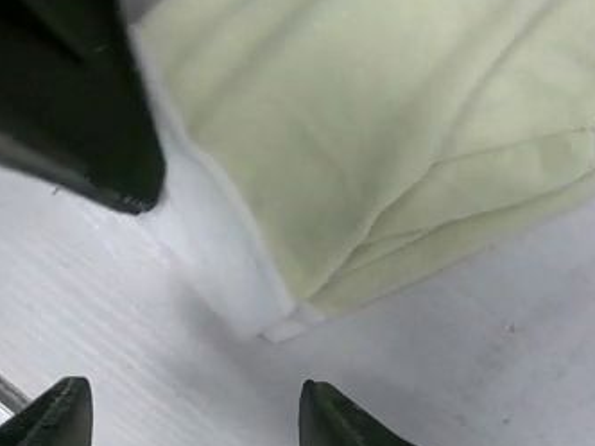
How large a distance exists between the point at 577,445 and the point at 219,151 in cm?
11.8

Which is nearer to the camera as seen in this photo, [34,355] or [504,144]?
[504,144]

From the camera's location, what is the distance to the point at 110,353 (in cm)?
19.8

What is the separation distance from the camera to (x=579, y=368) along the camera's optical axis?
18.4 centimetres

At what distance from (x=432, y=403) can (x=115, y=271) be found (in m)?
0.093

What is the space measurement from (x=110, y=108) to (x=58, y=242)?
61 mm

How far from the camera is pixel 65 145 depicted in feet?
0.437

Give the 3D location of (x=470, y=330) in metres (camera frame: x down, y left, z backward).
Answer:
(0.028, -0.043, -0.185)

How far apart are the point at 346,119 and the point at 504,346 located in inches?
2.75

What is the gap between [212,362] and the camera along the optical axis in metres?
0.194

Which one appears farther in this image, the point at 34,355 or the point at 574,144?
the point at 34,355

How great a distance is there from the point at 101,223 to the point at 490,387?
11.2 cm

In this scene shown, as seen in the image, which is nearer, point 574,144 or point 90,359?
point 574,144

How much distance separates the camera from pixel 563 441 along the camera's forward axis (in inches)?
7.37

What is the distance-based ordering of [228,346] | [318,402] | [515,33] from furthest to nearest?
[228,346], [515,33], [318,402]

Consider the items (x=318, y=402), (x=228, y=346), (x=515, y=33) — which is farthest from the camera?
(x=228, y=346)

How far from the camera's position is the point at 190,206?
180mm

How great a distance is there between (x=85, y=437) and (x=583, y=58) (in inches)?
5.44

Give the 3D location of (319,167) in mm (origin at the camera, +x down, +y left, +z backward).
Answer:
(-13, -5, -174)

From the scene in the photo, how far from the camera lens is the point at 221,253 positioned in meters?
0.184

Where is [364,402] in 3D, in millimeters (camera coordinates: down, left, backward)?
(48, -18, -191)

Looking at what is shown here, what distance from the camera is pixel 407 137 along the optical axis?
0.174m

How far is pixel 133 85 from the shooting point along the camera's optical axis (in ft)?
0.510
